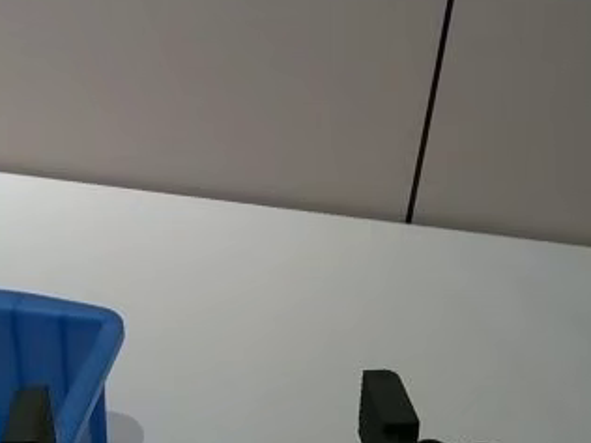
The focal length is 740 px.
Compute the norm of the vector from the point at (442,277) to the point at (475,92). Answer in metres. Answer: 0.128 m
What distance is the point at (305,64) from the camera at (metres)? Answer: 0.519 m
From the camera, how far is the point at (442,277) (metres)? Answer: 0.507 m
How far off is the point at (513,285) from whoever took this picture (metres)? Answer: 0.510 m
